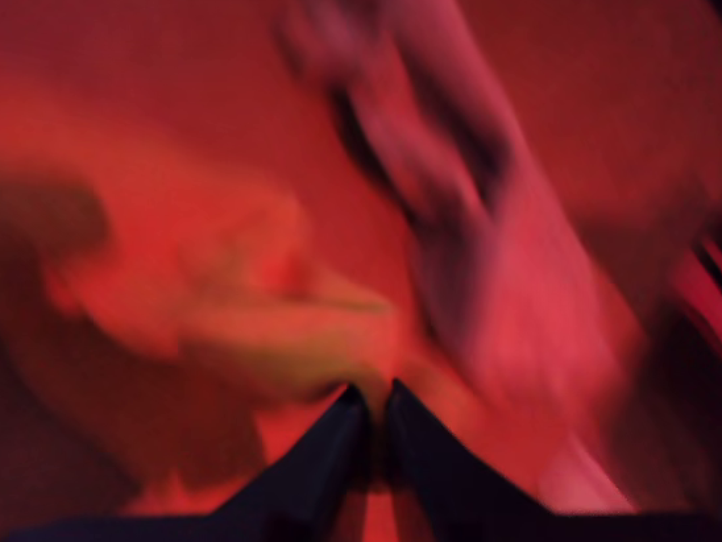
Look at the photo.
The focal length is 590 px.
**Point <497, 145> is how far from the camera?
A. 45 centimetres
B. 28 centimetres**
B

**Point <327, 211> is how far from the camera?
A. 28 centimetres
B. 15 centimetres**
A

**Point <54, 111> is how far from the camera?
A. 12 centimetres
B. 6 centimetres
C. 3 centimetres
D. 24 centimetres**
D

**Point <248, 1> is how far from the camera?
A. 31 centimetres
B. 49 centimetres
C. 20 centimetres
D. 77 centimetres**
A

**Point <560, 38> is how far from the camera?
A. 43 centimetres
B. 61 centimetres**
A

**Point <307, 133> is how far from the camera?
A. 29 centimetres
B. 138 centimetres
C. 63 centimetres
D. 13 centimetres**
A

**I want to know how far point <16, 355> is from the camera.
A. 6 centimetres
B. 19 centimetres
C. 11 centimetres**
B

